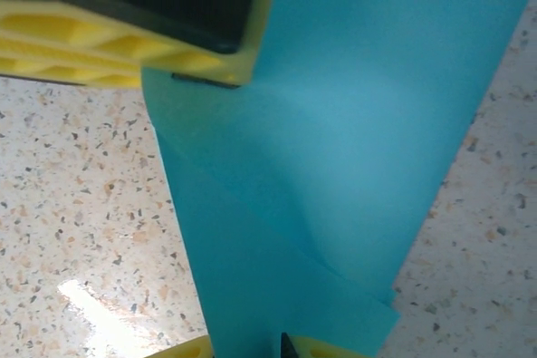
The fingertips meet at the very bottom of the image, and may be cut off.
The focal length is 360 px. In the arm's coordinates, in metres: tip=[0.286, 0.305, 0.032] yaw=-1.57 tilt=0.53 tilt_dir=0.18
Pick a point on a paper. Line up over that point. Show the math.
Paper: pixel (338, 136)
Spot straight below the gripper: (253, 352)
Gap right in the image ≈ 0.025 m
Gap up in the image ≈ 0.061 m
Image right, in the arm's axes = (cos(yaw), sin(yaw)) = (cos(-1.57), sin(-1.57)) = (0.001, -1.000)
Image up, in the arm's axes = (-sin(yaw), cos(yaw)) = (1.000, 0.001)
Move = gap right × image right + gap up × image up = 0.025 × (0.001, -1.000) + 0.061 × (1.000, 0.001) = (0.061, -0.025) m
New position = tip + move = (0.286, 0.305) + (0.061, -0.025) = (0.347, 0.280) m
Distance to move = √(0.061² + (-0.025)²) = 0.066 m
Already lined up (within 0.02 m)? 0.066 ≥ 0.02, so no
